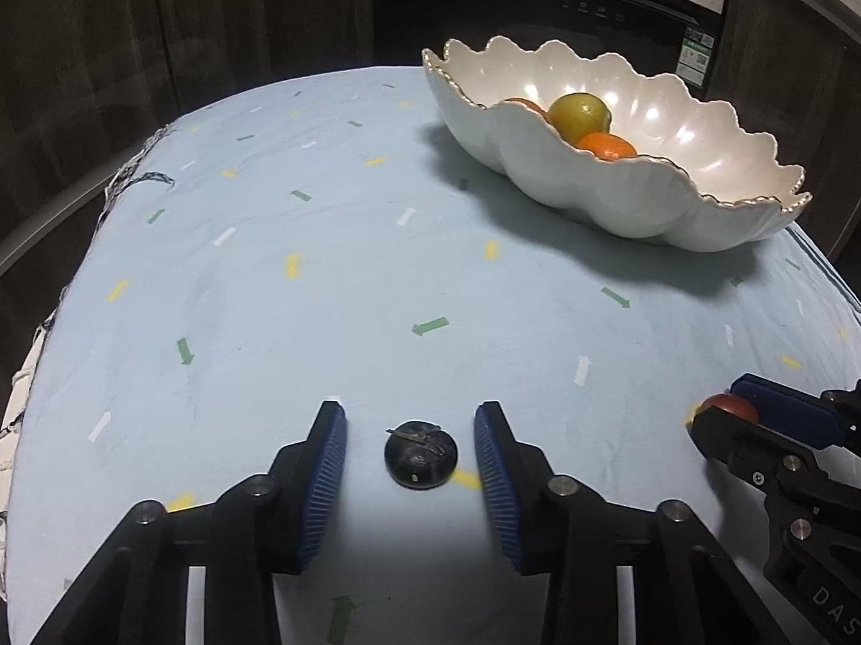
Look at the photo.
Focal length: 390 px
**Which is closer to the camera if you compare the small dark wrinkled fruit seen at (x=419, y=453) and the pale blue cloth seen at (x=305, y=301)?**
The small dark wrinkled fruit is closer to the camera.

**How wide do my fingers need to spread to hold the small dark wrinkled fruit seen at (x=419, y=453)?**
Around 22 mm, I'd say.

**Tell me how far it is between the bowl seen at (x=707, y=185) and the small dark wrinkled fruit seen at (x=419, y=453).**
Around 300 mm.

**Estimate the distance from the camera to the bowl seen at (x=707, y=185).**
228 mm.

